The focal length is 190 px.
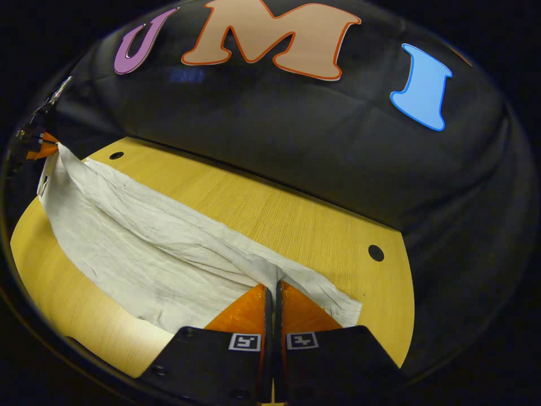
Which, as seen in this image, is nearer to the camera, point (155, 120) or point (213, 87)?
point (213, 87)

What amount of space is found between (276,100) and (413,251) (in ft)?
2.376

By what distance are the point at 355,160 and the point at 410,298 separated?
415mm

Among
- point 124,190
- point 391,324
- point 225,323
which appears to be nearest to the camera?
point 225,323

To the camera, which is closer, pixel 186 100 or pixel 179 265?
pixel 179 265

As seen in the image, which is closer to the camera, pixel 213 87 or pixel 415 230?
pixel 213 87

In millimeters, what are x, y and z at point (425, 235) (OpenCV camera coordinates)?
(549, 125, 458)

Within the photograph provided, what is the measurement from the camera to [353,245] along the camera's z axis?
1.266 feet

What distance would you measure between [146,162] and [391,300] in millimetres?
748

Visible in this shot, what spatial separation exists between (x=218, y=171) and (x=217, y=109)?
0.626 feet

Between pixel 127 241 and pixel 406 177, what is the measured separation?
0.626m

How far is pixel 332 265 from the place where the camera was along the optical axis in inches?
12.91

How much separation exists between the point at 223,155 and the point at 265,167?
4.81 inches

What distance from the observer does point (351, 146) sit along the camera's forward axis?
36.5cm

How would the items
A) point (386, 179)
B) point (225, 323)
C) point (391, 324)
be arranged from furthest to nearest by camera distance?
1. point (386, 179)
2. point (391, 324)
3. point (225, 323)

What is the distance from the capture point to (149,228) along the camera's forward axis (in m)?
0.254

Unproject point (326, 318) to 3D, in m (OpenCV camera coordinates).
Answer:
(0.033, 0.078, 0.083)

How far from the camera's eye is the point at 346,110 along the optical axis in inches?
12.55

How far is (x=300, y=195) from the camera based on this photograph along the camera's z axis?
1.581 ft

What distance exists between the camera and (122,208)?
0.875 ft

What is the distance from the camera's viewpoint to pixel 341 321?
0.218 m

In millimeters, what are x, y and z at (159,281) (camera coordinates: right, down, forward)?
(-160, 126, 201)

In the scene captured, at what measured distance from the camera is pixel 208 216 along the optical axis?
0.354m
